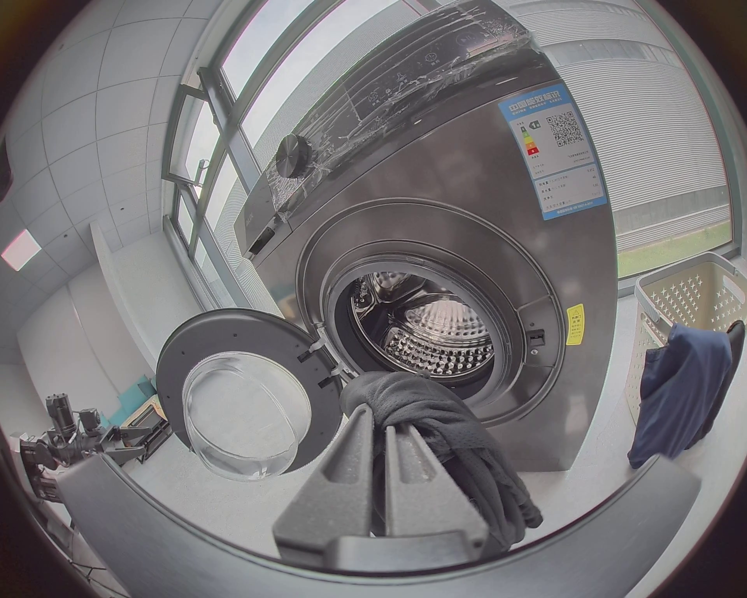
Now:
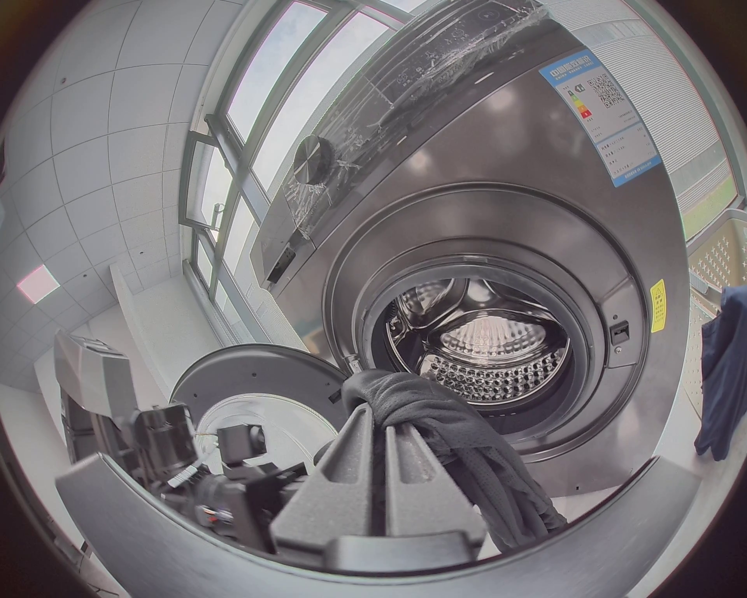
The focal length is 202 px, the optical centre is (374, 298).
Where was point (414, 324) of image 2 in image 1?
[382, 298]
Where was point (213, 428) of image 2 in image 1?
[197, 382]
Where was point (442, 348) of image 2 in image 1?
[406, 323]
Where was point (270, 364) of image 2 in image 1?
[249, 326]
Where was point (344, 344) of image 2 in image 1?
[314, 313]
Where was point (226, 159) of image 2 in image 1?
[215, 114]
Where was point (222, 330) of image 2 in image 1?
[200, 288]
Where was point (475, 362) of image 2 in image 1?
[433, 338]
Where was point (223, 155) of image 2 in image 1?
[212, 110]
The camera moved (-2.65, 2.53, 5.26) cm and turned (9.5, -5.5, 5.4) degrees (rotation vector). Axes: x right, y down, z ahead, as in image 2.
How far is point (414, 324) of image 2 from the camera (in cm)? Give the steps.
Same point in image 1: (382, 298)
Lens distortion: small
Without the rotation = (382, 298) rotated by (-9.5, 5.5, -5.4) degrees = (403, 330)
Shift in x = 403 - 414 = -11 px
Pixels from centre = 403 - 374 = 29 px
Depth = (focal length * move right - pixels from centre * move ahead) / shift = (202 * (-2.65) - 29 * 5.26) / (-11) = (-535.3 - 152.54) / (-11) = -687.84 / (-11) = 62.5 cm
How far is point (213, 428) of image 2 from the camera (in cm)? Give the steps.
Same point in image 1: (197, 382)
Lens distortion: too large to triangulate
Depth by eye ~ 26.0 cm
